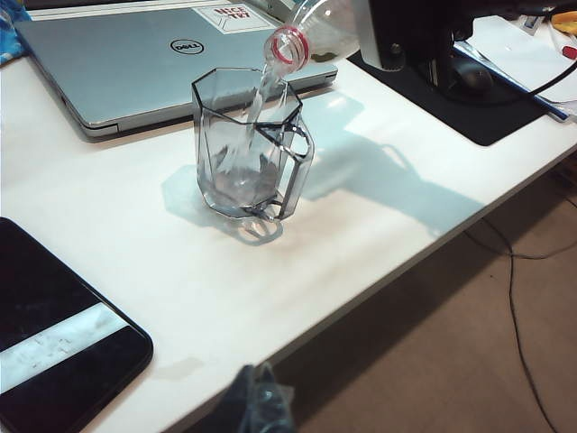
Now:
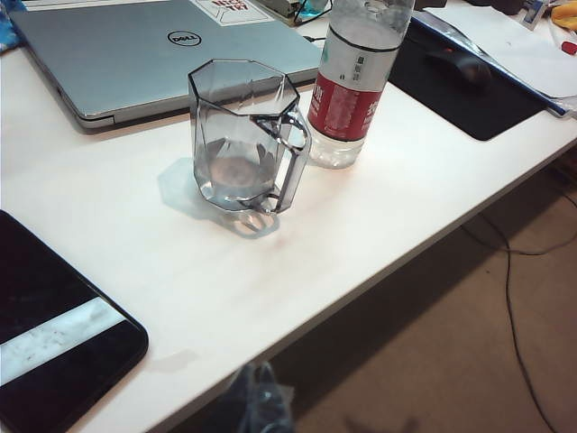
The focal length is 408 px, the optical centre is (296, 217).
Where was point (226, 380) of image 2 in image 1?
[229, 385]
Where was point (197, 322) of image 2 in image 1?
[202, 329]
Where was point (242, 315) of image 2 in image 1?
[246, 322]
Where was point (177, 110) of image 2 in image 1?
[181, 118]
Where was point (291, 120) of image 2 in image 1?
[294, 128]
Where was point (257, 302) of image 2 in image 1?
[261, 309]
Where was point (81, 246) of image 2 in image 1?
[86, 254]
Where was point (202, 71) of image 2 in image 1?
[205, 80]
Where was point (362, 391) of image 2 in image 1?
[366, 397]
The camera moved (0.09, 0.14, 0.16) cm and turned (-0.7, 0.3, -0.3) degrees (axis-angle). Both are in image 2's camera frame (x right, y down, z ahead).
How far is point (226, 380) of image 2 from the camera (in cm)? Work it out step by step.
Same point in image 1: (229, 385)
Lens distortion: small
Corrected for the turn = (229, 385) rotated by (0.7, -0.3, 0.3) degrees = (226, 379)
Shift in y = 379 - 380 = -1 px, too small to triangulate
Estimated depth ≈ 26.0 cm
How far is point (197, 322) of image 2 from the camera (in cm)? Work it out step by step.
Same point in image 1: (202, 329)
Lens distortion: small
Corrected for the turn = (202, 329) rotated by (0.7, -0.3, 0.3) degrees = (199, 323)
Shift in x = 199 - 197 = 2 px, too small to triangulate
Estimated depth ≈ 27.7 cm
